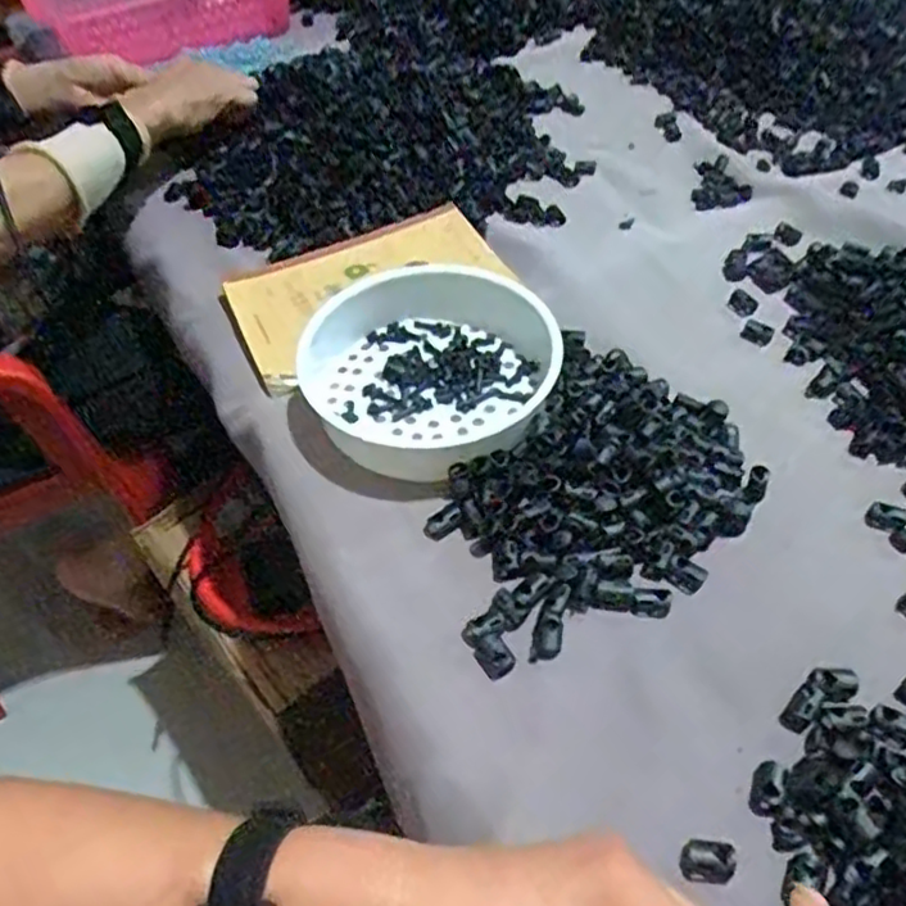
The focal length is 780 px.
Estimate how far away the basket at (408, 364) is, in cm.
50.7
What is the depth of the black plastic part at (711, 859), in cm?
32.9
